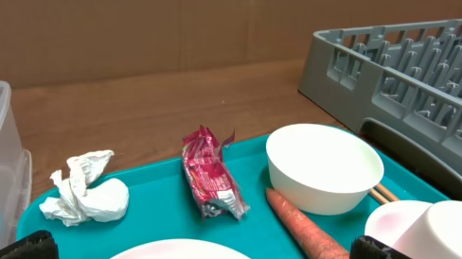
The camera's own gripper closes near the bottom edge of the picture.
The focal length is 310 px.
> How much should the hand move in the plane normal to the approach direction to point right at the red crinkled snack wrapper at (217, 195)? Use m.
right by 0.014, then down by 0.123
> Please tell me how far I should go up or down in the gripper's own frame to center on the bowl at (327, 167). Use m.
down by 0.109
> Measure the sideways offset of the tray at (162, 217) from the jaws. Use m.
left by 0.042
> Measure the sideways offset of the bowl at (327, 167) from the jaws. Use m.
right by 0.138
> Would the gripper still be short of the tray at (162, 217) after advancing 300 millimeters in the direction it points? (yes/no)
No.
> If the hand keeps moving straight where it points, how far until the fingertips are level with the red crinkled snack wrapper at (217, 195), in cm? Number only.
19.4
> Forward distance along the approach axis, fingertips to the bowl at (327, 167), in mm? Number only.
226
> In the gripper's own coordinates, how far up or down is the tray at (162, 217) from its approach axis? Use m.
down by 0.137
